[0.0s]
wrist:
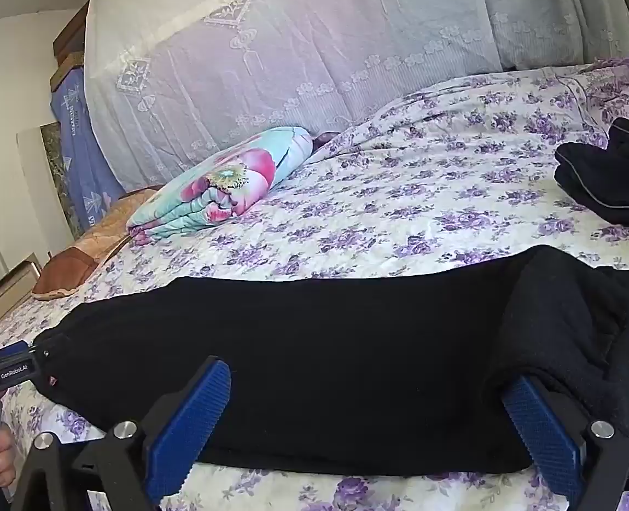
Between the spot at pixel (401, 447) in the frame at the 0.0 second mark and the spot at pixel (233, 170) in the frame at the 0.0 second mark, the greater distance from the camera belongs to the spot at pixel (233, 170) in the frame at the 0.0 second mark.
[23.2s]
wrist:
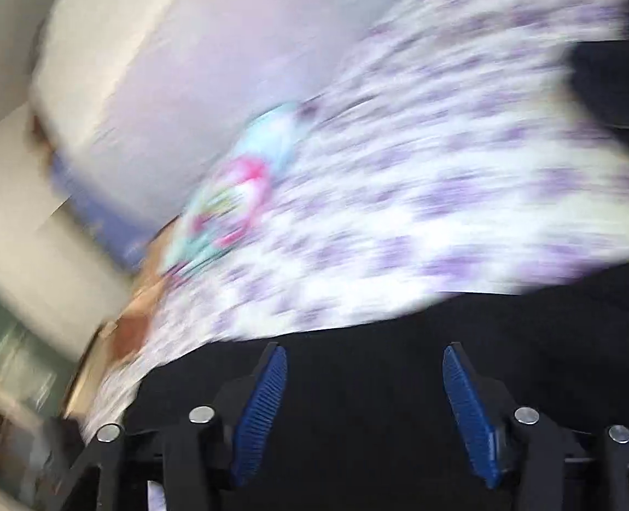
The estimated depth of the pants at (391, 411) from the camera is 18.5cm.
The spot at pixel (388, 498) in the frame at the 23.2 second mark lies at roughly 14.7cm from the camera.
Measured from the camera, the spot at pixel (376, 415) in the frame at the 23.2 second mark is 19.2cm away.
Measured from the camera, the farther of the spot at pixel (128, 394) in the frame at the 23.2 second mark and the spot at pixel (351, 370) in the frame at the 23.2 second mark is the spot at pixel (128, 394) in the frame at the 23.2 second mark.
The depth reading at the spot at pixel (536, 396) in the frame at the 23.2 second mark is 12.2cm.
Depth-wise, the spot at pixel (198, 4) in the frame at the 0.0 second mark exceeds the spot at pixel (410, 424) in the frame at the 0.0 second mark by 69.7cm.
